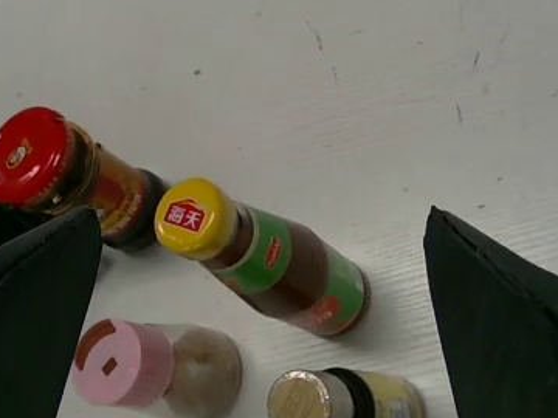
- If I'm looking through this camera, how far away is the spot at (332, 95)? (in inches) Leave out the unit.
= 18.2
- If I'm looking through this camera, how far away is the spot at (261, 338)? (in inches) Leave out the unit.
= 16.7
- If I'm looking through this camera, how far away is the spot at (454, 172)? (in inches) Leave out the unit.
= 16.0
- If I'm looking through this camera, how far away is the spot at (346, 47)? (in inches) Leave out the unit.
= 18.5
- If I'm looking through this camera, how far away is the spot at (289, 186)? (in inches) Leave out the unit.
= 17.8
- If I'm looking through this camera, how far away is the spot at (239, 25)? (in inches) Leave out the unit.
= 20.5
